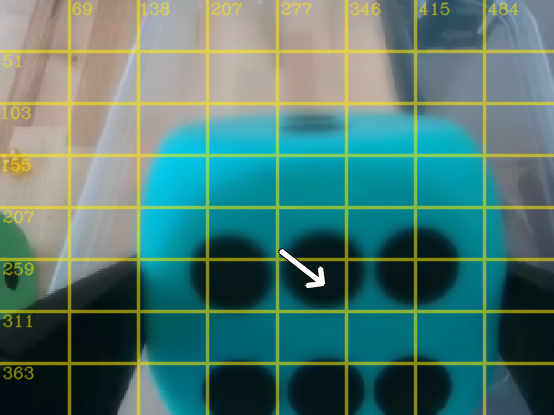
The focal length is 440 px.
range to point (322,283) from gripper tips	22 mm
